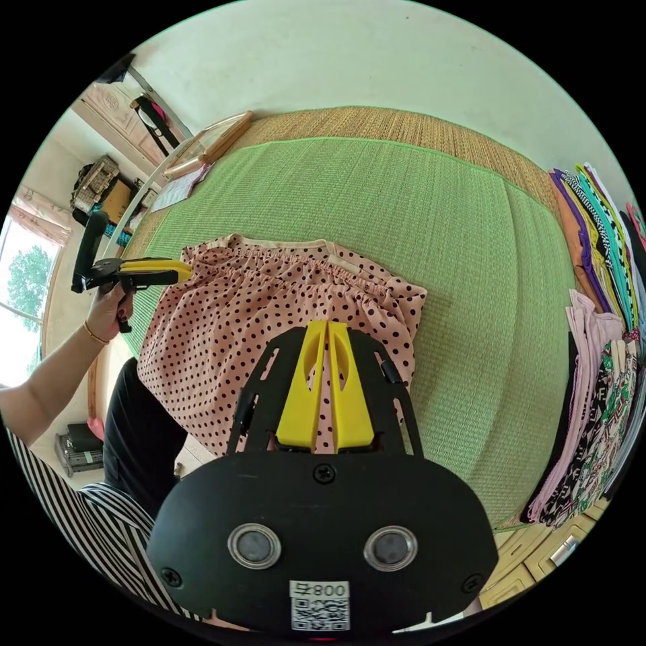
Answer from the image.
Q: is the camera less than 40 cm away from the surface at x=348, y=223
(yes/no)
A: yes
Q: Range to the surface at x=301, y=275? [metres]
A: 0.263 m from the camera.
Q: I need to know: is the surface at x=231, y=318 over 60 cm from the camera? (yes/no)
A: no
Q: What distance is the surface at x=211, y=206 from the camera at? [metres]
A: Depth: 0.370 m.
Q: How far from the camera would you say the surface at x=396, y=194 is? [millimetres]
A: Somewhere near 268 mm.
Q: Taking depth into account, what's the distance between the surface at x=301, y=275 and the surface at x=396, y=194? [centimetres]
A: 22.5 cm or so.
